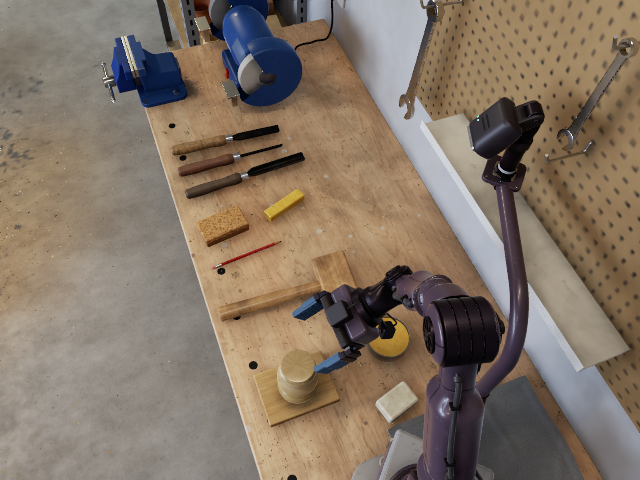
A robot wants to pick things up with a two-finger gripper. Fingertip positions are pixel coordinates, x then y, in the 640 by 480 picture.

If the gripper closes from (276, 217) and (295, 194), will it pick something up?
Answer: No

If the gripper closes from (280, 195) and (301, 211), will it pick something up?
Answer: Yes

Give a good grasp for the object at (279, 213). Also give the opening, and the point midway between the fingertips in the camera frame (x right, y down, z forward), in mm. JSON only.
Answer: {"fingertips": [[283, 194], [284, 220]], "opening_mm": 80, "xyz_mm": [-89, -80, 1390]}

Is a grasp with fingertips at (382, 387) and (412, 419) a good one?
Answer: Yes

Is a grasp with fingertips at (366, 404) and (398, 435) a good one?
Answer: No

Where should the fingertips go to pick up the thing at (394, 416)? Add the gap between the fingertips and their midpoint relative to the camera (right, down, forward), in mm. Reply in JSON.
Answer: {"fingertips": [[385, 389], [408, 417]], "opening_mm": 71, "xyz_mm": [156, 332, 1142]}

